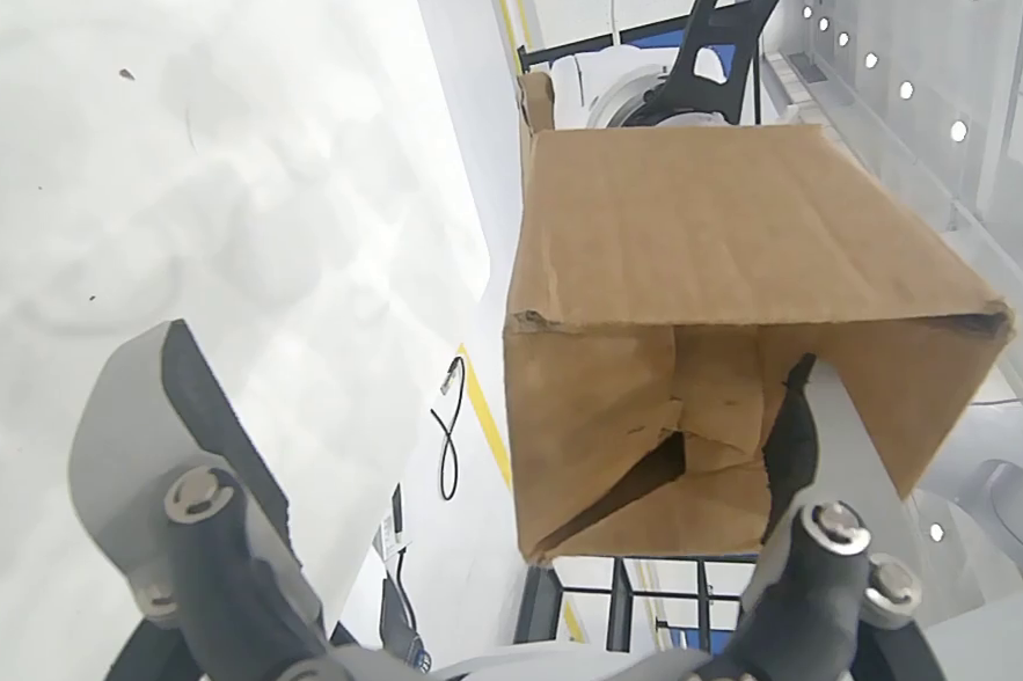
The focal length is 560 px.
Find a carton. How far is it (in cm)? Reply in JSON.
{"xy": [718, 232], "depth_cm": 11.4}
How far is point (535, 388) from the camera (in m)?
0.11
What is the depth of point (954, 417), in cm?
10.1
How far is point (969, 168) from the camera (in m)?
4.97
